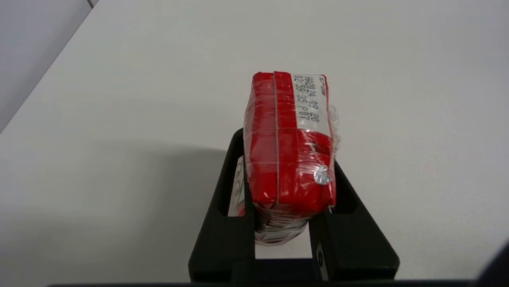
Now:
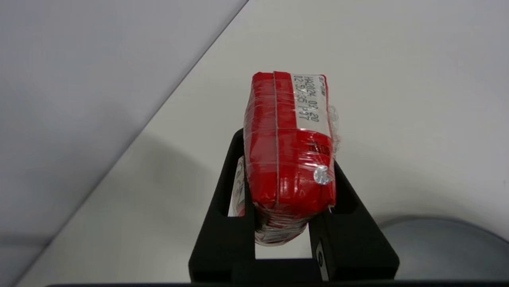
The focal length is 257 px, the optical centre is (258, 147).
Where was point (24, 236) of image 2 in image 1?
out of view
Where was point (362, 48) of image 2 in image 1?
[286, 47]
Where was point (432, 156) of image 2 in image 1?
[456, 197]
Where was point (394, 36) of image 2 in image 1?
[324, 22]
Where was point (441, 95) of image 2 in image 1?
[421, 91]
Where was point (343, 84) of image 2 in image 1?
hidden
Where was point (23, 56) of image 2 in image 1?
out of view
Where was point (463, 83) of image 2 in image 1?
[439, 66]
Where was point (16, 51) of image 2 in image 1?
out of view
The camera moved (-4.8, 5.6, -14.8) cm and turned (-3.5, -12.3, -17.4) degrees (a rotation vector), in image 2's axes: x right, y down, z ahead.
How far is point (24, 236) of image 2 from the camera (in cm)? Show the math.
Same point in image 1: out of view, so can't triangulate
Depth ≈ 23.9 cm
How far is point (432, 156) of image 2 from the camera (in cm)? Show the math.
Same point in image 1: (456, 197)
Lens distortion: small
Without the rotation = (456, 197) rotated by (3.5, 12.3, 17.4) degrees = (528, 267)
Shift in y = 267 − 156 = 111 px
Pixels from centre = 267 − 147 = 120 px
Depth = (focal length × move down − pixels from centre × move ahead) ÷ shift = (257 × 5.6 − 120 × (-14.8)) ÷ 111 = (1439.2 − (-1776)) ÷ 111 = 3215.2 ÷ 111 = 29.0 cm
